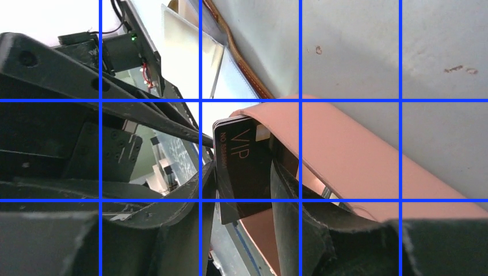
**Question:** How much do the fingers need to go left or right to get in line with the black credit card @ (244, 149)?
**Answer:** right: 0.001m

